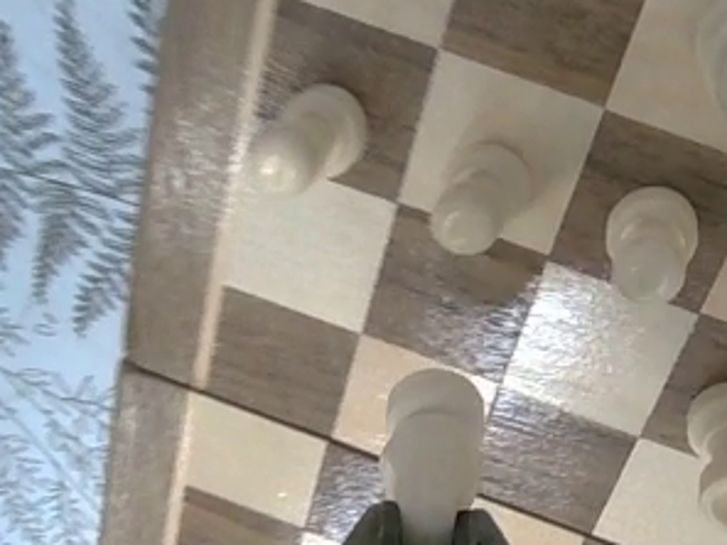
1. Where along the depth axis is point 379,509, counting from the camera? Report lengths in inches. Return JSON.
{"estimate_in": 5.4}
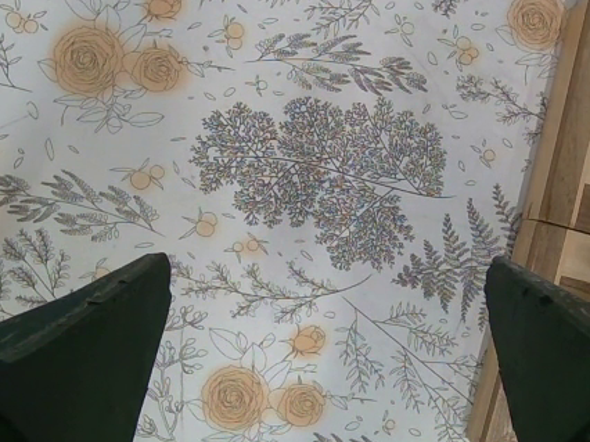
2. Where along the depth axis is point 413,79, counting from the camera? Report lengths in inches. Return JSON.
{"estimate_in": 12.9}
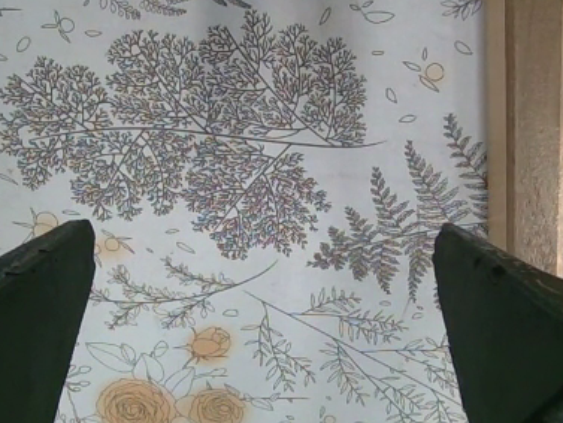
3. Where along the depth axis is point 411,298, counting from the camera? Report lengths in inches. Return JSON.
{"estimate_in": 10.8}
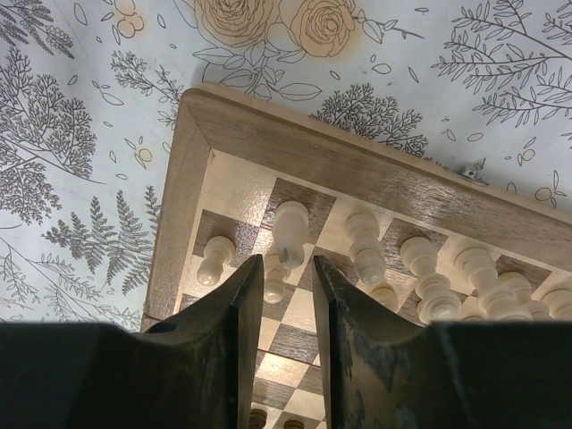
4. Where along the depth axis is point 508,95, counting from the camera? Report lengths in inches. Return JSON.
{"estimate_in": 6.5}
